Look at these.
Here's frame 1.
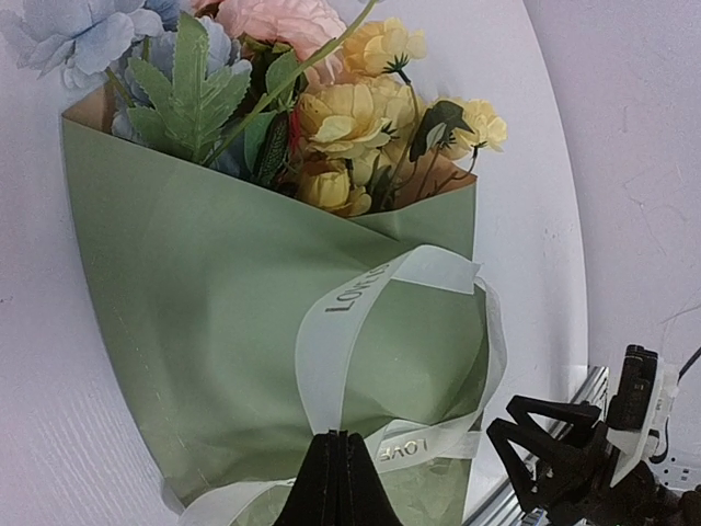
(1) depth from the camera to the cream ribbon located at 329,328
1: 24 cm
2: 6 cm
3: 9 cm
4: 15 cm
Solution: 4
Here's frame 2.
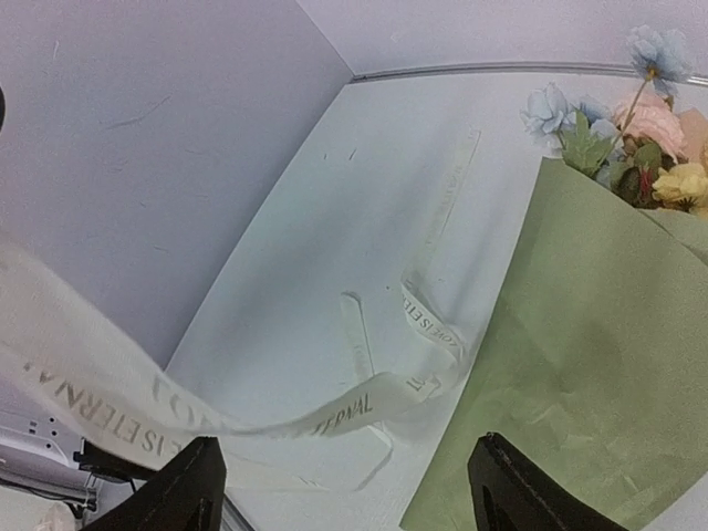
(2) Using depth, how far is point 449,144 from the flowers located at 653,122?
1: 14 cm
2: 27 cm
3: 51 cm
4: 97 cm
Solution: 2
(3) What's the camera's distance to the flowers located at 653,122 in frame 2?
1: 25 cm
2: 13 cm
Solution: 1
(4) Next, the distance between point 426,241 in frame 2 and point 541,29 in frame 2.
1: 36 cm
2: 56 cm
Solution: 1
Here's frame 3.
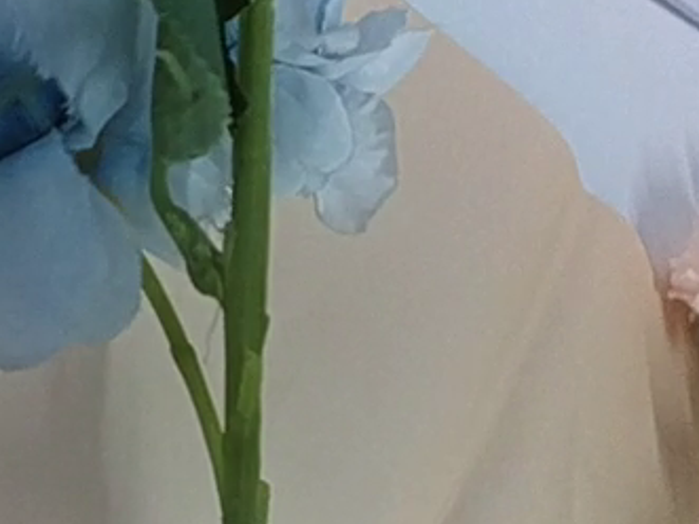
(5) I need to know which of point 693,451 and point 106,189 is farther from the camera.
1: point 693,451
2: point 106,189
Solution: 1
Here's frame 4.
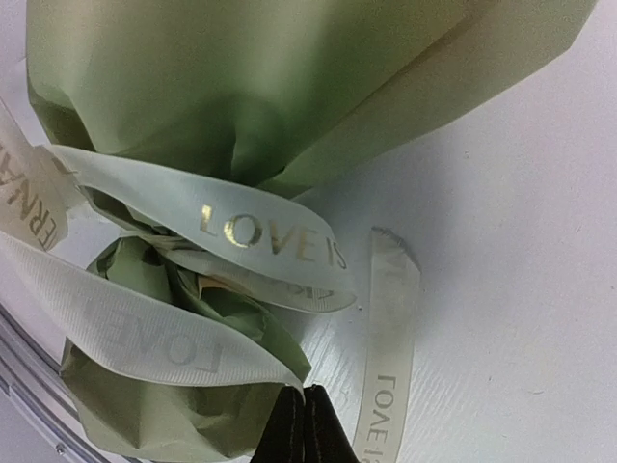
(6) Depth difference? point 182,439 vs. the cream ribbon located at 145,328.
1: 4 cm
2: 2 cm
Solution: 2
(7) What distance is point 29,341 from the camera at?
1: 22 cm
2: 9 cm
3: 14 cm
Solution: 1
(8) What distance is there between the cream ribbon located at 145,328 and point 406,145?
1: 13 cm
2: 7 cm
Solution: 1
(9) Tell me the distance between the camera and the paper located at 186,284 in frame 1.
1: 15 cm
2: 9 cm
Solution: 1
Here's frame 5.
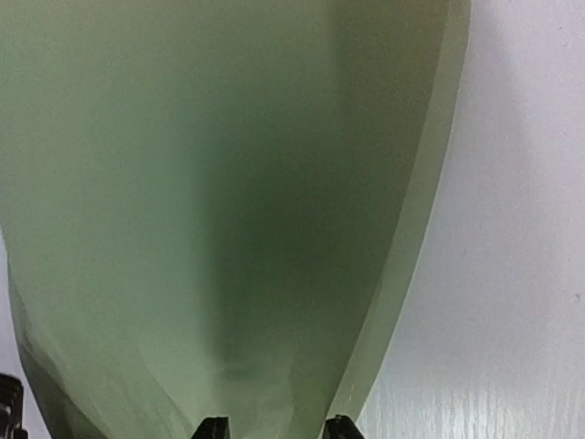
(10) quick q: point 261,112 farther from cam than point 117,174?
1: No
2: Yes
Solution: 1
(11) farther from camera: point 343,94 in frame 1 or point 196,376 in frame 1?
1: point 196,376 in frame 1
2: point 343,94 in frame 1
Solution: 2
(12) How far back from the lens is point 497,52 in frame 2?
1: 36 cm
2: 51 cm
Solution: 2
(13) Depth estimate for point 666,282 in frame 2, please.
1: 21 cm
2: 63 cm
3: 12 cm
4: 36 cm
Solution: 1
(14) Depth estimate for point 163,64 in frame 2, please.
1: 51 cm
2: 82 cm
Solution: 1
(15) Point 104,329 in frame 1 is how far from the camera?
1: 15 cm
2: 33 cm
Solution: 1
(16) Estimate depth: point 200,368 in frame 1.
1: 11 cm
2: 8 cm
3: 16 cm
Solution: 3
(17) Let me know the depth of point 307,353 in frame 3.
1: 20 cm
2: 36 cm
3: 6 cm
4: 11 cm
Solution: 1
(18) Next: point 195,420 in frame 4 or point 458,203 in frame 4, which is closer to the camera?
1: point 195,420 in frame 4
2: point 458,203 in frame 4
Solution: 1
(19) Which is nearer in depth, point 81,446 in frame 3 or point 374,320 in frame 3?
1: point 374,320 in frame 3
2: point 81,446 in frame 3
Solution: 2
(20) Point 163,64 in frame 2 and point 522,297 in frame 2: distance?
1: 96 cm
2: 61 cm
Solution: 2
